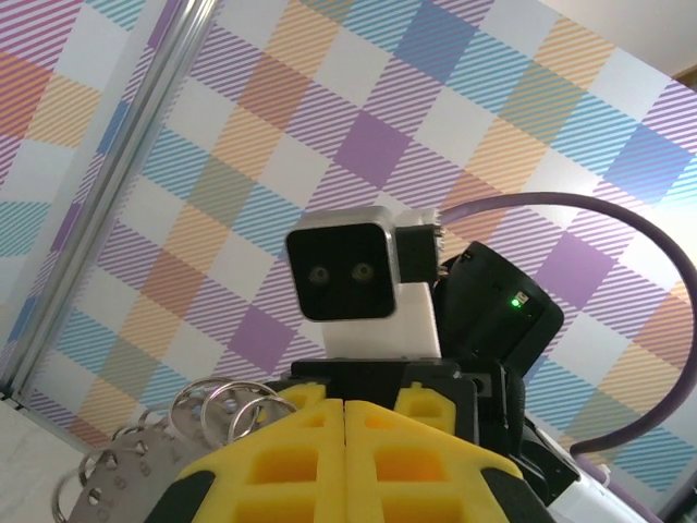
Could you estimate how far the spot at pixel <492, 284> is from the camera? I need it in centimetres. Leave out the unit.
23.7
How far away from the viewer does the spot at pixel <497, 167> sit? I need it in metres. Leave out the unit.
0.623
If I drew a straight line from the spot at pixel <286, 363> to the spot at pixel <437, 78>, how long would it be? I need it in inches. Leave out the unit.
19.6
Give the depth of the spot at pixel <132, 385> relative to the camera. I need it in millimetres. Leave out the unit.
743
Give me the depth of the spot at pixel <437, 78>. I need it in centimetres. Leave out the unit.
61.8
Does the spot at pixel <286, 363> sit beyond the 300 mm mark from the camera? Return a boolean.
true
